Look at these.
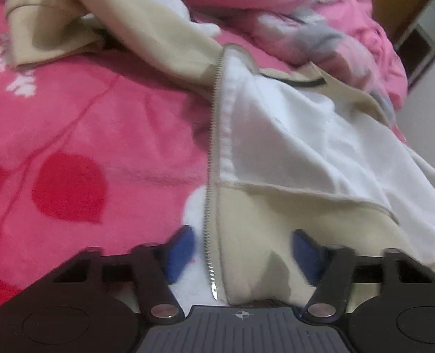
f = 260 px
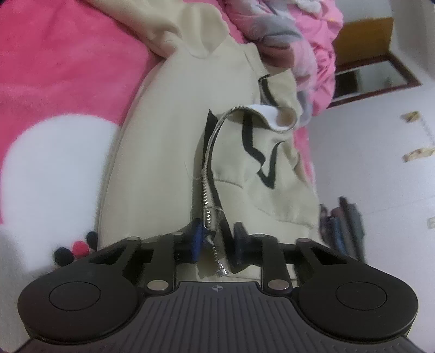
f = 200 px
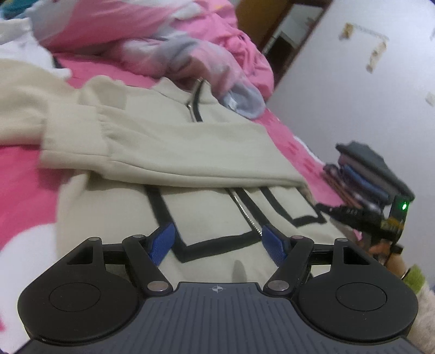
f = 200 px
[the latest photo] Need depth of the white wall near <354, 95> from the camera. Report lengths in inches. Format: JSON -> {"estimate_in": 47.7}
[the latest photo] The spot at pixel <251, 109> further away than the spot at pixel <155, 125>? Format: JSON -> {"estimate": true}
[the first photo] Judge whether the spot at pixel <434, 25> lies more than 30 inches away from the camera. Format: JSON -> {"estimate": true}
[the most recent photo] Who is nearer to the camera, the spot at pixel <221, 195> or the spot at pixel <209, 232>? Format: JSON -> {"estimate": "spot at pixel <209, 232>"}
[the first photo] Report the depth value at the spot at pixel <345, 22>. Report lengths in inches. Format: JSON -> {"estimate_in": 25.8}
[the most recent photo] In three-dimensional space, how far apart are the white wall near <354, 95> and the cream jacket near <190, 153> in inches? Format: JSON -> {"estimate_in": 61.7}
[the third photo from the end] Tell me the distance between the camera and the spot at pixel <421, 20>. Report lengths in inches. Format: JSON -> {"estimate_in": 70.1}
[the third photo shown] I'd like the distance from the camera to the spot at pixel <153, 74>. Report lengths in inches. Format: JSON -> {"estimate_in": 18.2}
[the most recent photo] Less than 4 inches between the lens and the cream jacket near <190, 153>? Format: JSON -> {"estimate": false}
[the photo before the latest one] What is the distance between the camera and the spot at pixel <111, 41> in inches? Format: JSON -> {"estimate_in": 4.0}
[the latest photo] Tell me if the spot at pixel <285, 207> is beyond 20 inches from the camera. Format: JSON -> {"estimate": false}
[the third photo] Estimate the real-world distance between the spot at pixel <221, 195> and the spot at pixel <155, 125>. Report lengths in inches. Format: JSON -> {"estimate_in": 5.3}
